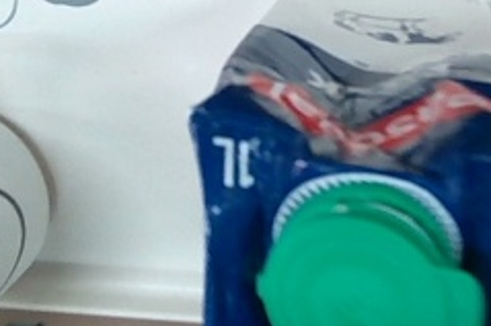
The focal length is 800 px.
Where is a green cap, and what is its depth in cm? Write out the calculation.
Location: (370, 302)
Edges: (259, 280), (475, 280)
Size in the image = 475 - 259 = 216 px
True size ~ 3.4 cm
Distance from the camera = focal length * true size / size in the image = 800 * 3.4 / 216 = 12.6 cm
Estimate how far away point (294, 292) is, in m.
0.127
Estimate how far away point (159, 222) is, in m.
0.345
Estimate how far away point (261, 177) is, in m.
0.133
